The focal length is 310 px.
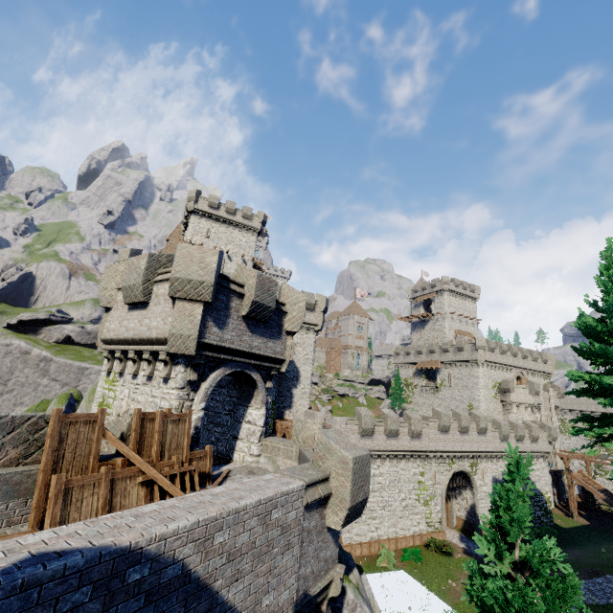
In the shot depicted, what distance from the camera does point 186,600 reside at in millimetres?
4668

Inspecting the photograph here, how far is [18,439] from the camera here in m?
6.39

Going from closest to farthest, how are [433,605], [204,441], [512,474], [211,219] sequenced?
1. [512,474]
2. [204,441]
3. [433,605]
4. [211,219]

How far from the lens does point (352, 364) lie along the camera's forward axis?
7675 centimetres

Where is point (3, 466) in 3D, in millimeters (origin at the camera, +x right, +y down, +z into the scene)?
(-6108, 3233, 6176)

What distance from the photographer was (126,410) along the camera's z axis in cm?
1089

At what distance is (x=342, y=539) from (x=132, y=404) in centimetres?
2353

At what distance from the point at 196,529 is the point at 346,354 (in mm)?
74510

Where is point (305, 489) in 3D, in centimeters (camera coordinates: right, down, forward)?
(-3, 447, 746)

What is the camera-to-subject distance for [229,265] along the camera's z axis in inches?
1758

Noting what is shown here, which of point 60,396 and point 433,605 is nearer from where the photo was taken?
point 433,605

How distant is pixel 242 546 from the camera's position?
5660 millimetres

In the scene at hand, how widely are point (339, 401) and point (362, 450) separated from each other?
56521mm

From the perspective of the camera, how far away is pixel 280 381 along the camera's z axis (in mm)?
29812

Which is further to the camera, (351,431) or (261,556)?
(351,431)

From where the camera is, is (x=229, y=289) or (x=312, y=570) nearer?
(x=312, y=570)

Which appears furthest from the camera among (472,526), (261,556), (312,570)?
(472,526)

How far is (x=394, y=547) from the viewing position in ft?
89.8

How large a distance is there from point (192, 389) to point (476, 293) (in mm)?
71852

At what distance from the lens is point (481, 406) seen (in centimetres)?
4766

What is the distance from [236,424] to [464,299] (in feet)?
216

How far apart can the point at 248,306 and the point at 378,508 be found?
1014 inches

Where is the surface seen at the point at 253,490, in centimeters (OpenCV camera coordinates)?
(-111, 385, 640)
